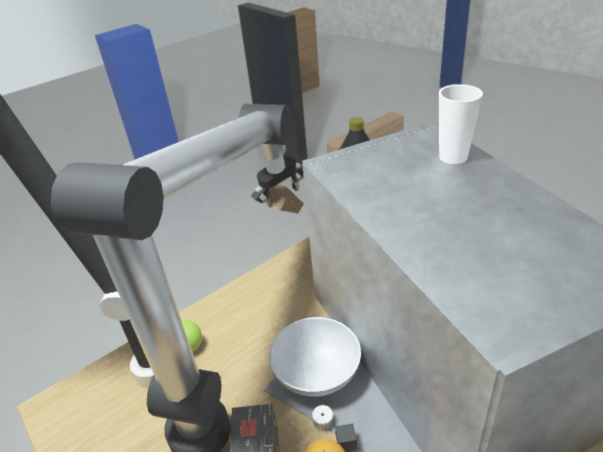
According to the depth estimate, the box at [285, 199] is 1148 millimeters from the camera.
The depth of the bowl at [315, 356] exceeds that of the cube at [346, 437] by 158 millimeters.
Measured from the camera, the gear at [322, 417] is 829 millimeters away.
